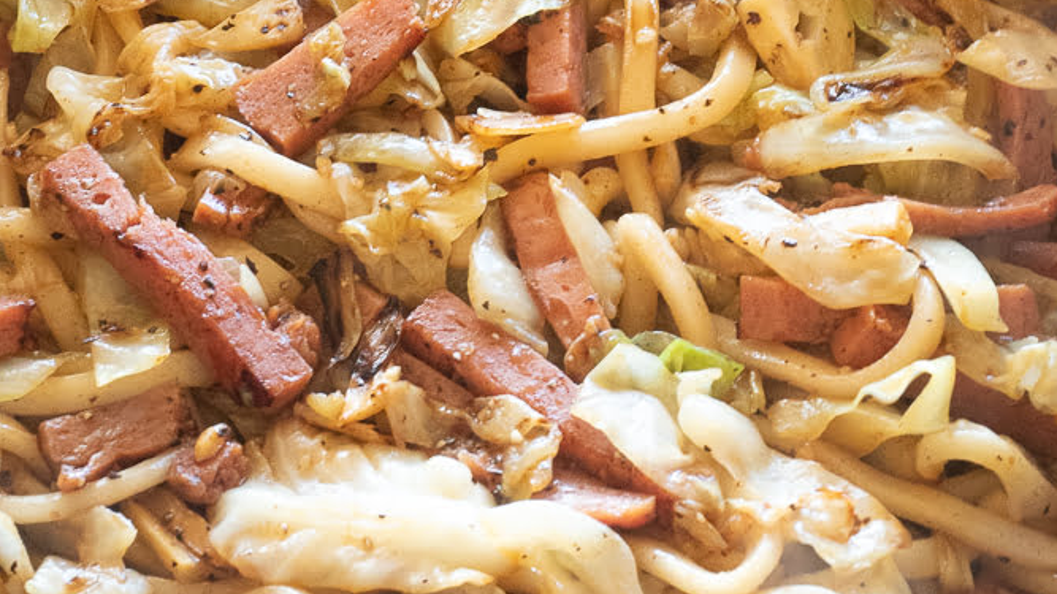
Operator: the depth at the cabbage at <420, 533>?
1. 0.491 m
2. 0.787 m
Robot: 1
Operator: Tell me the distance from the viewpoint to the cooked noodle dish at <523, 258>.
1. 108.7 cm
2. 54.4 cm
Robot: 2
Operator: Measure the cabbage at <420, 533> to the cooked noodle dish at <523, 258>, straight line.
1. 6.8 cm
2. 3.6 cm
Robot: 1
